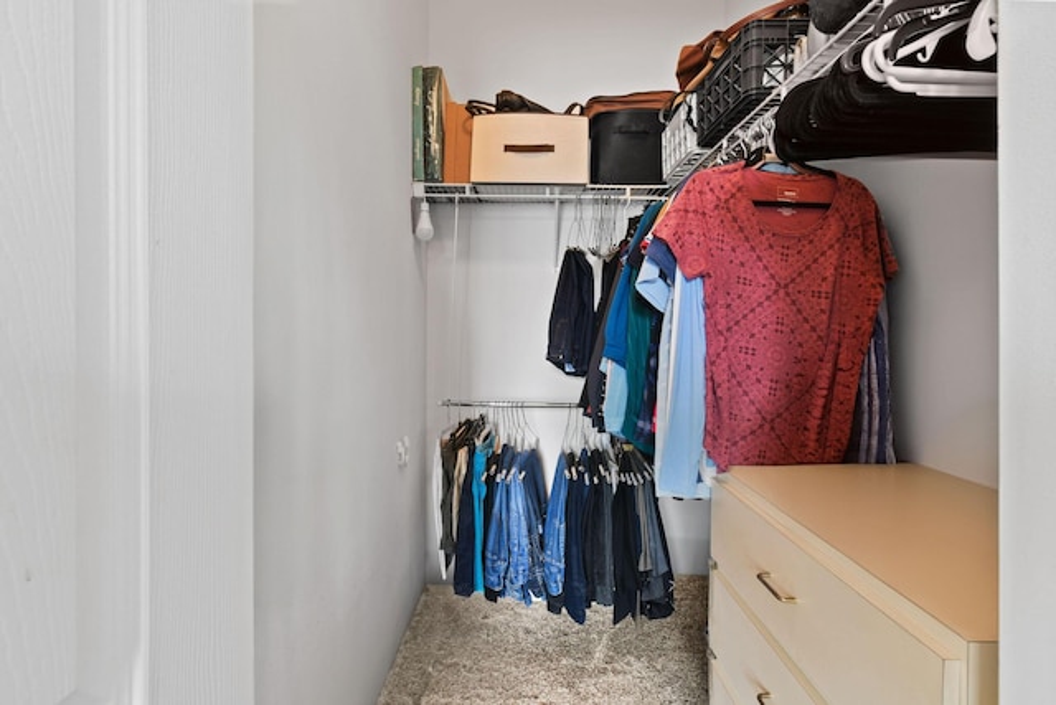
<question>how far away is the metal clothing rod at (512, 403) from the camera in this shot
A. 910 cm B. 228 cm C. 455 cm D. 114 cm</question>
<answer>B. 228 cm</answer>
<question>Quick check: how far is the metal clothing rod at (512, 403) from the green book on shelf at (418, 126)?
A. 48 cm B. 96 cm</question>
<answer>B. 96 cm</answer>
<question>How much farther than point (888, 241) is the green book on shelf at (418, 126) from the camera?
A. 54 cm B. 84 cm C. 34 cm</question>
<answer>A. 54 cm</answer>
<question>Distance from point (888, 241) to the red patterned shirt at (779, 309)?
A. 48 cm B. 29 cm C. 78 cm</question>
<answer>B. 29 cm</answer>
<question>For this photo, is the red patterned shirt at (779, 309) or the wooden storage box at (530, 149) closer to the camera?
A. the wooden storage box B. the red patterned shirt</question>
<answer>B. the red patterned shirt</answer>
